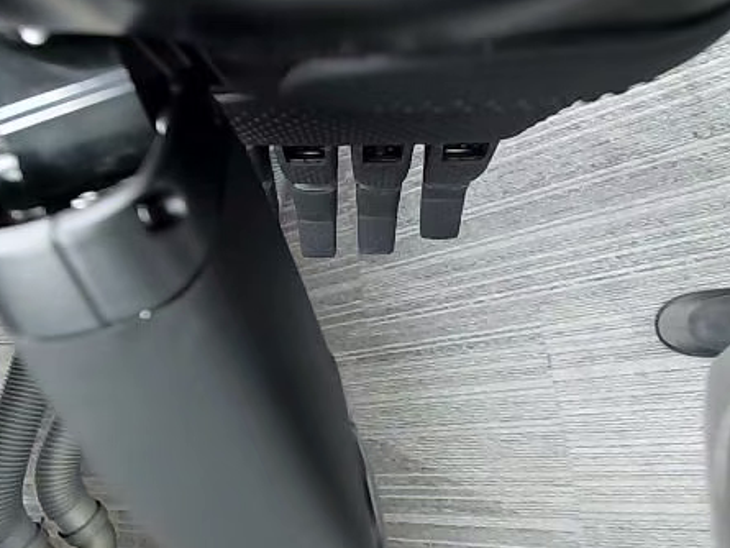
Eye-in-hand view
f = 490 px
In the real scene, the surface at [583, 115] and the surface at [438, 514] are separated by 52.3 cm, point to point.
In the real scene, the surface at [637, 438] and the surface at [87, 243] are separated by 61.7 cm, point to point.
In the real scene, the surface at [489, 235] and the surface at [511, 527] are separated by 35.8 cm, point to point.
The camera is separated from the surface at [489, 235] by 62.4 cm.
